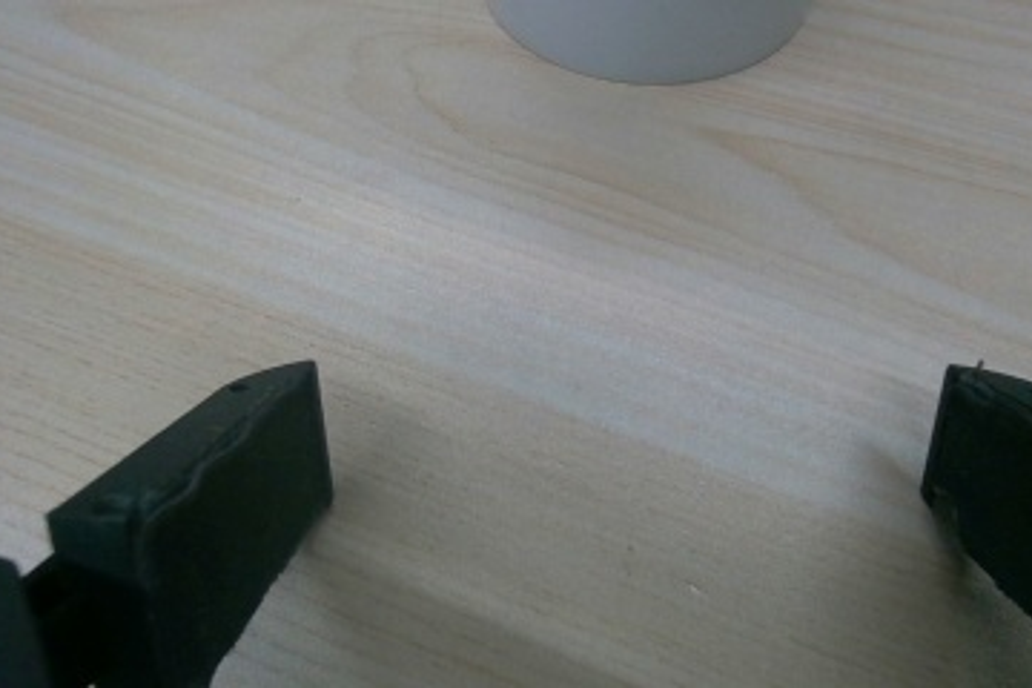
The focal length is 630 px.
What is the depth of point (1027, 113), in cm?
13.6
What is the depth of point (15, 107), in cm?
13.8
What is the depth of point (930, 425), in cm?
10.3
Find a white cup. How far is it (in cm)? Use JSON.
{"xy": [640, 41], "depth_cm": 13.2}
